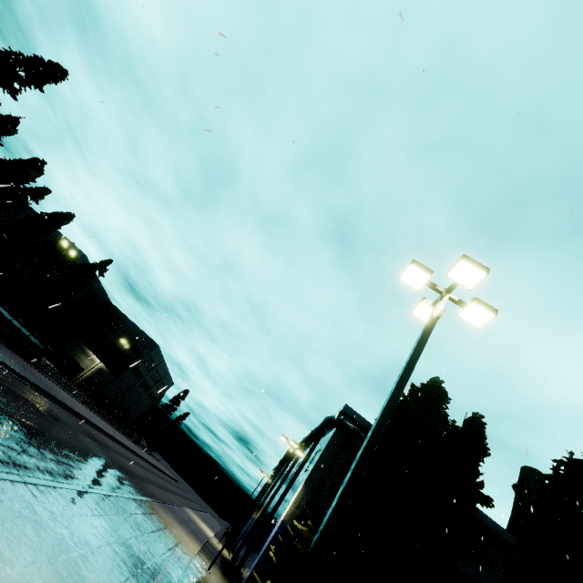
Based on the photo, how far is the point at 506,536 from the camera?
2402 cm

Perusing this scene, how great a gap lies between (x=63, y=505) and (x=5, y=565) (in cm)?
477

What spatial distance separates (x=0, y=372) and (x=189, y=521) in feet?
81.6

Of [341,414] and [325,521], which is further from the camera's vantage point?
[341,414]

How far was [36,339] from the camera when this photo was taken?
92.3 feet

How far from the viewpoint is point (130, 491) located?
2089 cm

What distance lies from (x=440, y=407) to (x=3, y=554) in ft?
58.8

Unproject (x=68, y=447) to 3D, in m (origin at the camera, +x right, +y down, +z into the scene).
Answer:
(-12.68, 8.89, 16.59)

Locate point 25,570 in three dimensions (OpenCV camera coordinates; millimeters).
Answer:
(-5032, 5290, 5523)

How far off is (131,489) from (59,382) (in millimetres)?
19757

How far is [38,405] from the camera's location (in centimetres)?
1877

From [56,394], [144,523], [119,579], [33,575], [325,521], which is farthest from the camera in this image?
[56,394]

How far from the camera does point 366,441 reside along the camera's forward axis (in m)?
5.20

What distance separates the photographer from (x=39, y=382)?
952 inches

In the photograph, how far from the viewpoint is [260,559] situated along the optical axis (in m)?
20.9

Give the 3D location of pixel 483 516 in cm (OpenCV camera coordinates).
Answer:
(1615, 1899, 2455)

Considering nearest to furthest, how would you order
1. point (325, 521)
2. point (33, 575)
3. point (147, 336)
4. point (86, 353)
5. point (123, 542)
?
1. point (325, 521)
2. point (33, 575)
3. point (123, 542)
4. point (86, 353)
5. point (147, 336)

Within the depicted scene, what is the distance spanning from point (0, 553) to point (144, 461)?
53397 mm

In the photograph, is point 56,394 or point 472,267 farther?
point 56,394

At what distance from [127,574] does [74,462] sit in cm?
885

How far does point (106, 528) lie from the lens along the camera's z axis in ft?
34.4

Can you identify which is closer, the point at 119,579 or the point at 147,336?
the point at 119,579

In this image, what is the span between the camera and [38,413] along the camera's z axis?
56.7 feet
